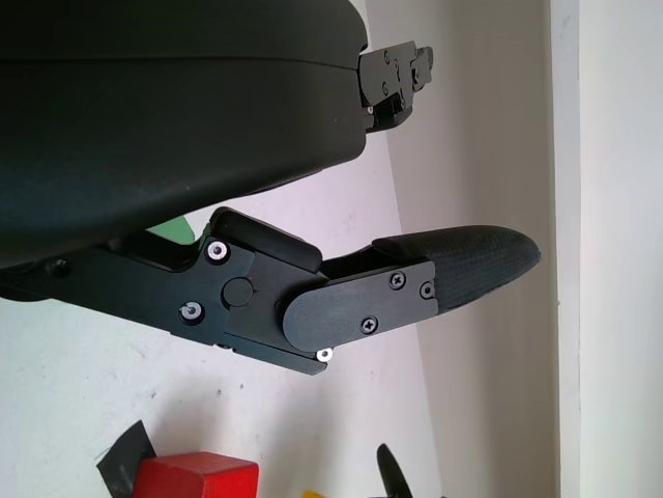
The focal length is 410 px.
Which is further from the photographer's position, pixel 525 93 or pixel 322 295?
pixel 525 93

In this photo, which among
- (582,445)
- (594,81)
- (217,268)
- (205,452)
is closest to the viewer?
(217,268)

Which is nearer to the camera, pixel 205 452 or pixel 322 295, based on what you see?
pixel 322 295

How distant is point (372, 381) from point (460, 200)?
0.945ft

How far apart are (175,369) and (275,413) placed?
110mm

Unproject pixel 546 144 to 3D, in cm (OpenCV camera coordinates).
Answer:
(28.2, -13.1, 52.7)

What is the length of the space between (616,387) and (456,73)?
0.531 meters

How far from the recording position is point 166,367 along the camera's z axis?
222 millimetres

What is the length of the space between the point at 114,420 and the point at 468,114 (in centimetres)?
53.0

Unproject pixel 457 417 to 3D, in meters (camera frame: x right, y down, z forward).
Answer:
(0.225, 0.306, 0.717)

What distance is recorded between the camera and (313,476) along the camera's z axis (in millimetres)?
354

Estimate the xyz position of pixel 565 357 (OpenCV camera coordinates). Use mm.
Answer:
(359, 172, 616)

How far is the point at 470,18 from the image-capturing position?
50.9 centimetres

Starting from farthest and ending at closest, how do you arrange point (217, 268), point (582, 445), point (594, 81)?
point (582, 445) → point (594, 81) → point (217, 268)

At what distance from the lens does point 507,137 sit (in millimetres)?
543

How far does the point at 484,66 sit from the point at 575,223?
0.799ft

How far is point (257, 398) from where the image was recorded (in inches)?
11.49

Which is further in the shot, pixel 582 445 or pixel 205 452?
pixel 582 445

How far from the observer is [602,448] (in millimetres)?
664

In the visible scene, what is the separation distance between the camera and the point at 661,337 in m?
0.573

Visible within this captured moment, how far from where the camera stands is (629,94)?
1.592ft

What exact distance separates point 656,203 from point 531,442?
0.433 metres

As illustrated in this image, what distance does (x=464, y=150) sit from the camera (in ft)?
1.864
